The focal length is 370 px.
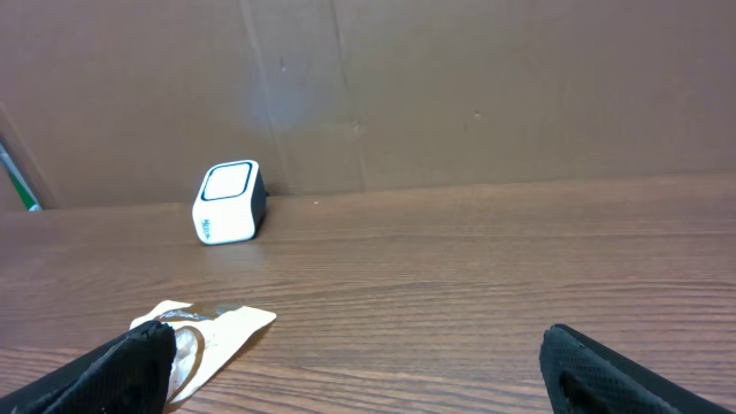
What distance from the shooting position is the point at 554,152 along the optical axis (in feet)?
1.835

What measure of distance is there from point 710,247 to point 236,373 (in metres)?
0.486

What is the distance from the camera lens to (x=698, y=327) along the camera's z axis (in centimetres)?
29.9

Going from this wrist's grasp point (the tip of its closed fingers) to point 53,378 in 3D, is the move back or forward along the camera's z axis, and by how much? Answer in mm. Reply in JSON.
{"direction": "back", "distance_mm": 31}

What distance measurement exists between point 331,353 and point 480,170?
389 millimetres

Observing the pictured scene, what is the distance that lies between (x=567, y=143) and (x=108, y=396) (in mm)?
607

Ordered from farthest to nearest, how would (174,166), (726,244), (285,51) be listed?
(174,166)
(285,51)
(726,244)

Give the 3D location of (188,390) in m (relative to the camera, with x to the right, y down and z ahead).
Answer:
(-0.154, 0.161, 0.322)

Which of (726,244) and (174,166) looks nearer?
(726,244)

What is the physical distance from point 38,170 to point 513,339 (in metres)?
1.039

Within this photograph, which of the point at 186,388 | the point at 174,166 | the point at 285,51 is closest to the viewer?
the point at 186,388

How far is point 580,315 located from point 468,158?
12.49 inches

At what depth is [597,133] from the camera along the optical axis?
0.535m

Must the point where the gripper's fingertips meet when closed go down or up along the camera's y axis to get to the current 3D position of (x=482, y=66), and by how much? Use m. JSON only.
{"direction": "up", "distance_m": 0.233}

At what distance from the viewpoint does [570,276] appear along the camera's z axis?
0.377 meters

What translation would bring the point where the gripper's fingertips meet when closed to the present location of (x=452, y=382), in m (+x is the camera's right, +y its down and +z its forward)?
(0.069, 0.103, 0.195)

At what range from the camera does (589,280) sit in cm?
36.8

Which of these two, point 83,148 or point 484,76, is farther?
point 83,148

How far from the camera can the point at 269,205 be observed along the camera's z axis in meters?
0.670

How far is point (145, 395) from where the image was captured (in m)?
0.084

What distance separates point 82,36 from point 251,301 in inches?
23.76

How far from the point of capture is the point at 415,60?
0.545 metres

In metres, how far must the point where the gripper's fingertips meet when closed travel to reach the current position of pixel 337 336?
0.275

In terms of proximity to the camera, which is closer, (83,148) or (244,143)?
(244,143)

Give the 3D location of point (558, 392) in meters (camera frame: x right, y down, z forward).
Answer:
(0.046, 0.044, 0.087)

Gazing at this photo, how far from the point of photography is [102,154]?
0.774 m

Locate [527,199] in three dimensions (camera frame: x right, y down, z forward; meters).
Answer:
(0.235, -0.009, 0.537)
